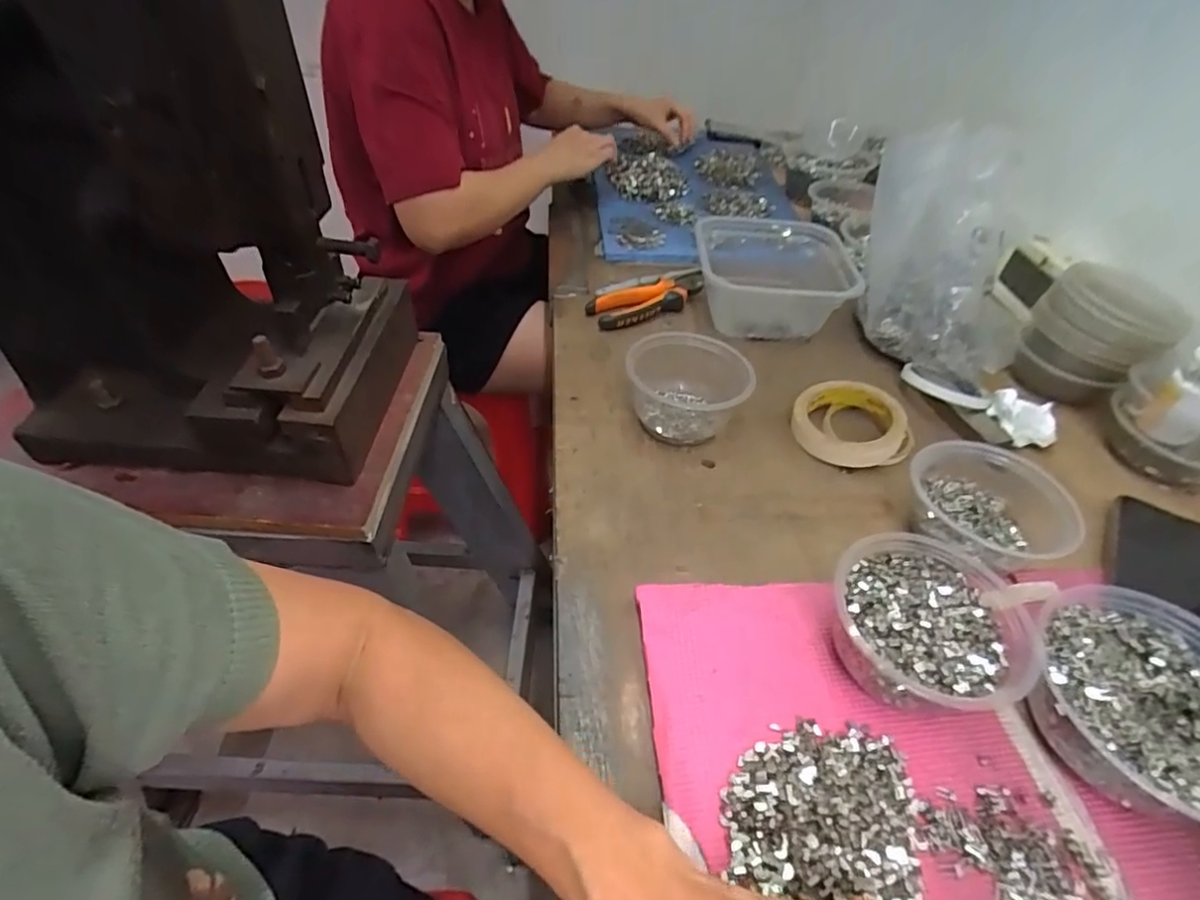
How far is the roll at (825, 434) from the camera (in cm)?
56.5
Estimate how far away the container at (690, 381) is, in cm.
56.3
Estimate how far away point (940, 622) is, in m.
0.355
